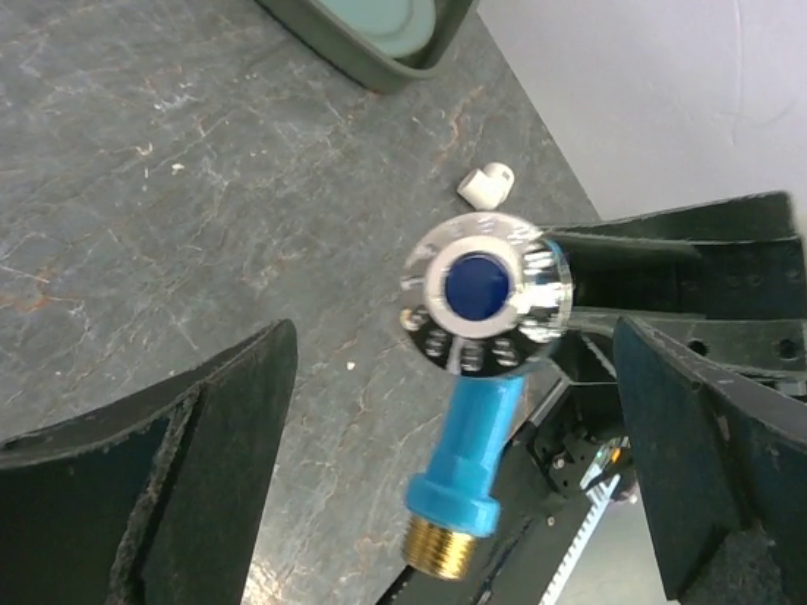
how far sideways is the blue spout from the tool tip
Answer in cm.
left by 0.2
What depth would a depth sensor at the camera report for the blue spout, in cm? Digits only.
15.9
